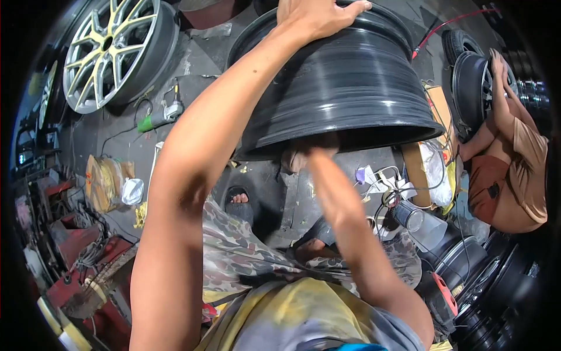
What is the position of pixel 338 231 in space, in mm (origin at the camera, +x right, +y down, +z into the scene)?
(103, 94, 327)

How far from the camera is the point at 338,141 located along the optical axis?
543mm

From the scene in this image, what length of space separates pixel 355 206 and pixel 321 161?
0.398 feet

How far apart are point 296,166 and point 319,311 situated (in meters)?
0.455

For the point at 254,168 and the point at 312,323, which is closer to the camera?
the point at 312,323

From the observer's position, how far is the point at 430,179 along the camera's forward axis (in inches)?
20.89

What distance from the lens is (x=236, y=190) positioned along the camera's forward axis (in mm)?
659

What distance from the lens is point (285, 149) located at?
54.1cm

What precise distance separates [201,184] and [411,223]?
72.0 cm

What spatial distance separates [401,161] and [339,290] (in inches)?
24.27

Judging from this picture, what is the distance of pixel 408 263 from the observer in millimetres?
347

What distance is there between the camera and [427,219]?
558 millimetres

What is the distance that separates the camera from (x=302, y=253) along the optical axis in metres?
0.630

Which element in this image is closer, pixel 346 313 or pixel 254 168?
pixel 346 313

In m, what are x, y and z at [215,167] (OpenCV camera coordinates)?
(-0.073, -0.016, 0.177)

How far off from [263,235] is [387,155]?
61.7cm

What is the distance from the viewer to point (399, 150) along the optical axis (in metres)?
0.639

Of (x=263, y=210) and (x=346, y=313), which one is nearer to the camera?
(x=346, y=313)

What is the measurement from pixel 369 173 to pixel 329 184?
14.92 inches

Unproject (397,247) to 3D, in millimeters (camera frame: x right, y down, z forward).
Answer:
(331, 190, 429)

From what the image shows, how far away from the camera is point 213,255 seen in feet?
0.973
